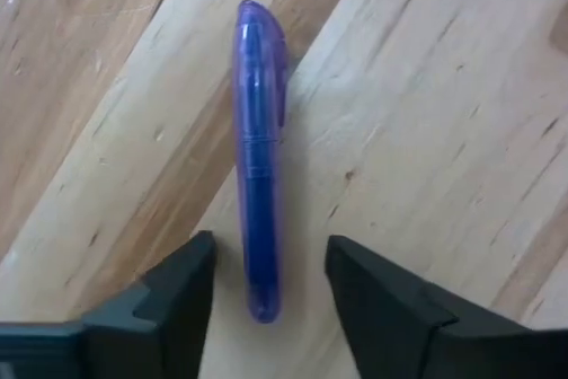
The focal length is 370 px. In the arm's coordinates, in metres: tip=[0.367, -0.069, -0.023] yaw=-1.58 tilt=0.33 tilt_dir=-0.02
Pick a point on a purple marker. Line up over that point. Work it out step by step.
Purple marker: at (259, 152)
Going straight down, the gripper lands at: (279, 253)
Gap right in the picture ≈ -0.007 m
Gap up in the picture ≈ 0.027 m
Picture right, in the arm's axes = (cos(yaw), sin(yaw)) = (cos(-1.58), sin(-1.58)) = (-0.009, -1.000)
Picture up, in the arm's axes = (-sin(yaw), cos(yaw)) = (1.000, -0.009)
Move = gap right × picture right + gap up × picture up = -0.007 × (-0.009, -1.000) + 0.027 × (1.000, -0.009) = (0.027, 0.007) m
Target = tip + move = (0.367, -0.069) + (0.027, 0.007) = (0.394, -0.062) m
Length of the move = √(0.027² + 0.007²) = 0.028 m
Lined up before moving (within 0.02 m)? 0.028 ≥ 0.02, so no
